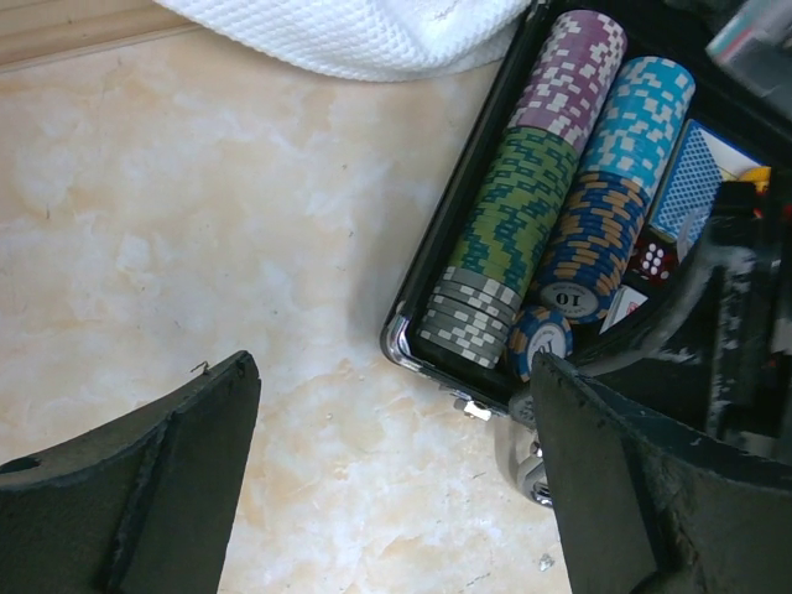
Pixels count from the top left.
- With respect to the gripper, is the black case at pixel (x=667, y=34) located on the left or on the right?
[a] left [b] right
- [b]
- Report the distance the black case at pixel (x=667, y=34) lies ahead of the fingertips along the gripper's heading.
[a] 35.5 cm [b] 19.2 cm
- [b]
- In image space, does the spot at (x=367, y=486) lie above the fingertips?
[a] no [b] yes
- [a]
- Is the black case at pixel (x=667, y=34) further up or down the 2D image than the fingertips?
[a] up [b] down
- [a]
